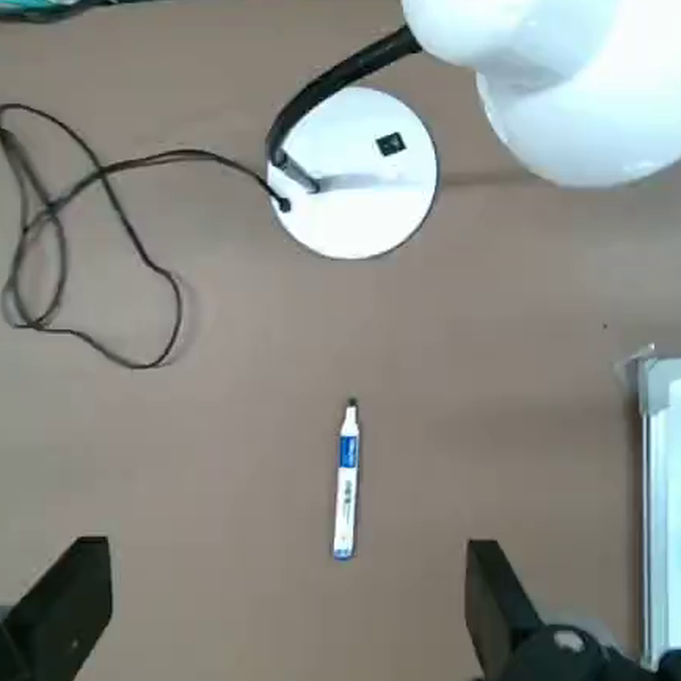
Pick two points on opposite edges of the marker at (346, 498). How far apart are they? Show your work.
Real span ≈ 13.6 cm
Edges: (343, 559), (351, 399)
Span in the image = sqrt((351 - 343)^2 + (559 - 399)^2) = 160 px
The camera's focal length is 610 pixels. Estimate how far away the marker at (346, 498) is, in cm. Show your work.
Depth = focal length * real span / span in the image = 610 * 13.6 / 160 = 51.9 cm
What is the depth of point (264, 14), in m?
0.510
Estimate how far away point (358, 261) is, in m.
0.512
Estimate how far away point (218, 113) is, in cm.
51.8
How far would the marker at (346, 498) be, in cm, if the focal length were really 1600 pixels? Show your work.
Depth = focal length * real span / span in the image = 1600 * 13.6 / 160 = 136.0 cm
